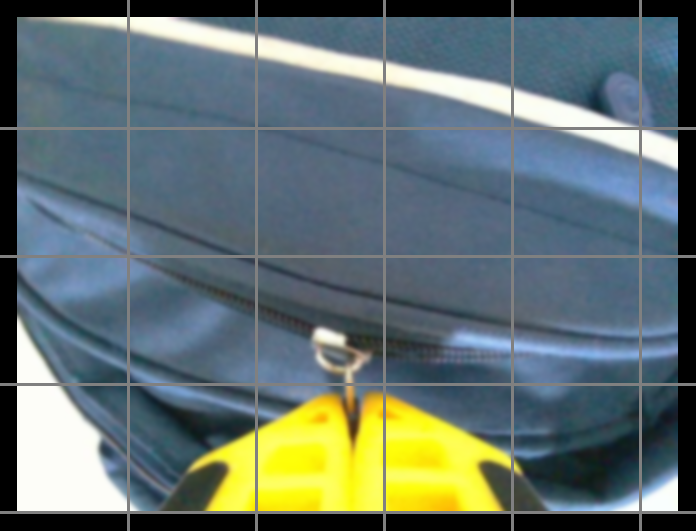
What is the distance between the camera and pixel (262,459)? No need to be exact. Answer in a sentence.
The depth is 66 mm.
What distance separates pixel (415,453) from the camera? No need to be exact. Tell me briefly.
Somewhere near 72 mm.
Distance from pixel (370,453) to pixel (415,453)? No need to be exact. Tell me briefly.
About 11 mm apart.
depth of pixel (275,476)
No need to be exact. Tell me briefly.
Estimated at 61 mm.
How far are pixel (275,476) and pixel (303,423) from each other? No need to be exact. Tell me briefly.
Close to 17 mm.
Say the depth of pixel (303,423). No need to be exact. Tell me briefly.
Close to 77 mm.
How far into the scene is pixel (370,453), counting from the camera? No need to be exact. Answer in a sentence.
Pixel (370,453) sits about 66 mm away.
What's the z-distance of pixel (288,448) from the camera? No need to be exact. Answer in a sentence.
It's 71 mm away.
